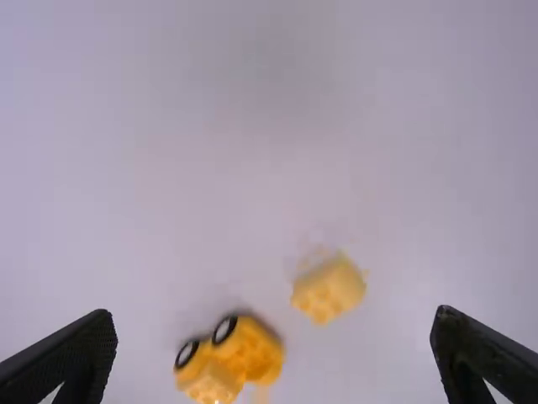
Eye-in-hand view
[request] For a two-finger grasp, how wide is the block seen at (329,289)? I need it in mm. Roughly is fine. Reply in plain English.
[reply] Looks like 39 mm.
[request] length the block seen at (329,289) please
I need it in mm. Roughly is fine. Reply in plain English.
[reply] I'd say 54 mm.
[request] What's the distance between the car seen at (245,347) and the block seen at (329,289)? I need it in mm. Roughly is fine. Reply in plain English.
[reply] About 88 mm apart.
